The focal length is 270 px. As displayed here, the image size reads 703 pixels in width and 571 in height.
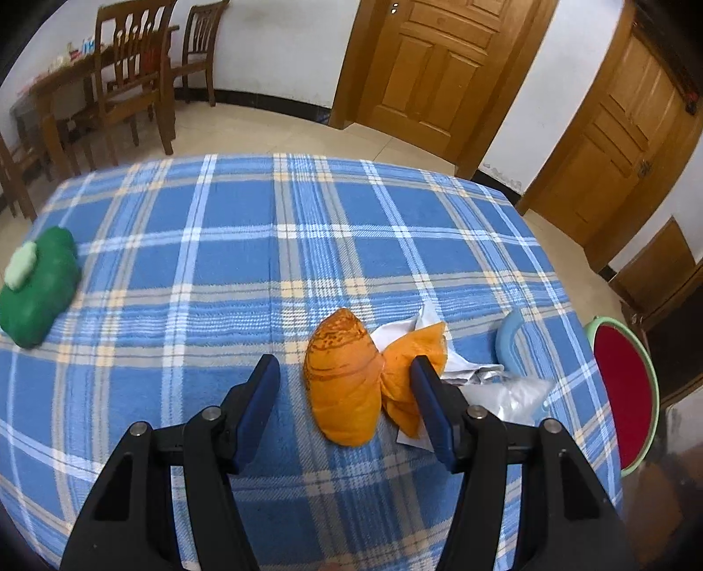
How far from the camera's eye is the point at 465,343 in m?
0.155

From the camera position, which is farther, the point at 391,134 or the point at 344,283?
the point at 391,134

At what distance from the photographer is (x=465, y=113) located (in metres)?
1.310

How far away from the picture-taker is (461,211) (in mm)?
240

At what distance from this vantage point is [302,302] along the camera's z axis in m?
0.147

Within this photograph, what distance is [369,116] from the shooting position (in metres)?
1.573

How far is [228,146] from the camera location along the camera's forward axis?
47.70 inches

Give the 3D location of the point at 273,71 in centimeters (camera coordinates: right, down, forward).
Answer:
(-49.4, -145.2, 130.0)

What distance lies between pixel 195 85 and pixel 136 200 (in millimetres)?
2256

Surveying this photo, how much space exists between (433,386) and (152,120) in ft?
7.692

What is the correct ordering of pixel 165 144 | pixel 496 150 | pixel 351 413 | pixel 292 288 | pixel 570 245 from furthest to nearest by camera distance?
1. pixel 570 245
2. pixel 496 150
3. pixel 165 144
4. pixel 292 288
5. pixel 351 413

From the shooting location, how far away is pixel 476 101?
1.215 meters

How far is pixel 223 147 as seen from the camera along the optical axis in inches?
47.29

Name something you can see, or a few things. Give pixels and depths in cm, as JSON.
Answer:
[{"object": "orange crumpled wrapper", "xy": [347, 382], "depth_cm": 10.0}]

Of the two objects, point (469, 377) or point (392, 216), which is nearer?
point (469, 377)

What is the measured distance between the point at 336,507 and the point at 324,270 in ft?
0.429

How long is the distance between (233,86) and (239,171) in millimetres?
2009

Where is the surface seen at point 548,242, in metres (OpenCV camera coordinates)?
(1.329, -0.320, 1.406)
